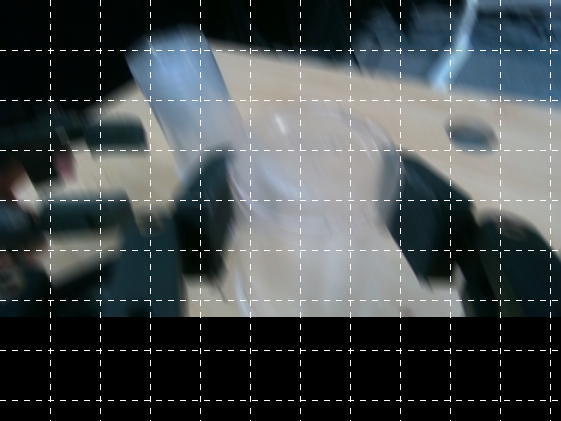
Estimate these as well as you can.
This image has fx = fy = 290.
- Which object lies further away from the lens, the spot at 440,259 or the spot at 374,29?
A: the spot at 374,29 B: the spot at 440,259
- A
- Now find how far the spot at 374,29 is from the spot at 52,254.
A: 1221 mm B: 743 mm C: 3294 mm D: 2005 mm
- D
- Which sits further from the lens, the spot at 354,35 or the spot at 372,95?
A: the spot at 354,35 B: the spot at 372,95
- A
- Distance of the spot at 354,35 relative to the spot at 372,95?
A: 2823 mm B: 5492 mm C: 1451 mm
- C
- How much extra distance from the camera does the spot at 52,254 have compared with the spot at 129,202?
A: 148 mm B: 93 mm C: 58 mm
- A
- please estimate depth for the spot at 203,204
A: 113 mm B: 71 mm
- B
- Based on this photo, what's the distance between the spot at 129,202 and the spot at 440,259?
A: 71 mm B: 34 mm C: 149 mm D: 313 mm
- C
